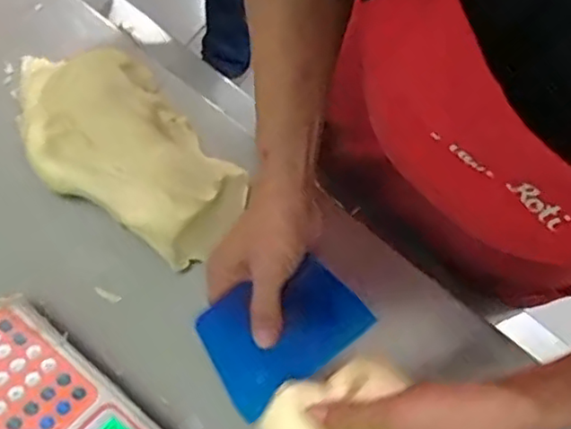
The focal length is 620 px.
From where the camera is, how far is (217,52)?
4.907ft

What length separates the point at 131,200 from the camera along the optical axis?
1.886 ft

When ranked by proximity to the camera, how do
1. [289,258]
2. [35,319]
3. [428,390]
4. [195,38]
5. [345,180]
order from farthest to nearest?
[195,38], [345,180], [35,319], [289,258], [428,390]

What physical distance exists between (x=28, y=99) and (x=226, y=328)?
308mm

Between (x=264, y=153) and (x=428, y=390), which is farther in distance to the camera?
(x=264, y=153)

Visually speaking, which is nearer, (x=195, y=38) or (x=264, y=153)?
(x=264, y=153)

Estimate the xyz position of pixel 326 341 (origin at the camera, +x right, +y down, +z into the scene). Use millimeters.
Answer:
(33, 104, 506)

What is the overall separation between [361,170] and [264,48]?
312 millimetres

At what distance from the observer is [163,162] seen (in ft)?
1.920

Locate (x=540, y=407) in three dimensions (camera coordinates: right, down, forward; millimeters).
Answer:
(165, 125, 400)

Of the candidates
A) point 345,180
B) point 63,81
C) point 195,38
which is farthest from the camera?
point 195,38

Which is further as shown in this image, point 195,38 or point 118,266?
point 195,38

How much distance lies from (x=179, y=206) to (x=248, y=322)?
13.4 cm

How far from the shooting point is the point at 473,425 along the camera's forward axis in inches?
15.63

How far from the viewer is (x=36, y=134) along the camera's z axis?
595 millimetres

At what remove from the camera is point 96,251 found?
0.648 meters

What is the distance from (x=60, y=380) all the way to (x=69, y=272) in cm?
12.9

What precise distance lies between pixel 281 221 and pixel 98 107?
0.786 feet

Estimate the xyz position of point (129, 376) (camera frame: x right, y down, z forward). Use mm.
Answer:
(-149, 154, 591)

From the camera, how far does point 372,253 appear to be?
86.6 cm

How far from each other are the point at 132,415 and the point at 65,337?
0.309ft

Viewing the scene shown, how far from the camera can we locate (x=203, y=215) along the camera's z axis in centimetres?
58.4

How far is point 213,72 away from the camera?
1.476 metres
